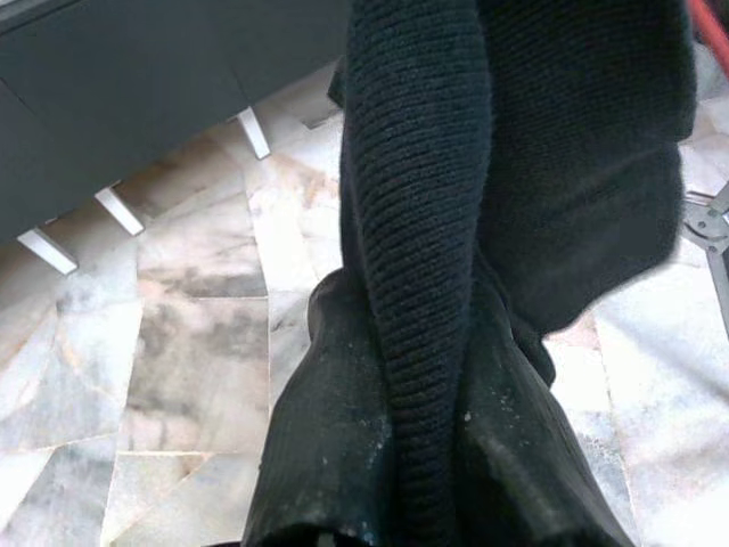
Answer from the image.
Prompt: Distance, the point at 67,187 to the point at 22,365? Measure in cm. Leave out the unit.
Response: 41.3

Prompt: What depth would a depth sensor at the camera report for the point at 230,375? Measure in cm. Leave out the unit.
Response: 89.9

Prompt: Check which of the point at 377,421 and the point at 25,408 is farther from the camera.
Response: point at 25,408

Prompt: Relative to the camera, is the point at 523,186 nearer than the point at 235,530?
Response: yep

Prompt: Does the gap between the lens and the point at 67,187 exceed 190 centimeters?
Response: nope

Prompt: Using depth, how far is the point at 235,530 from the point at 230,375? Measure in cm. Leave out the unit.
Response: 27.4

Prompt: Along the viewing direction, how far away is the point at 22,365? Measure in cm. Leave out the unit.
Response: 100.3

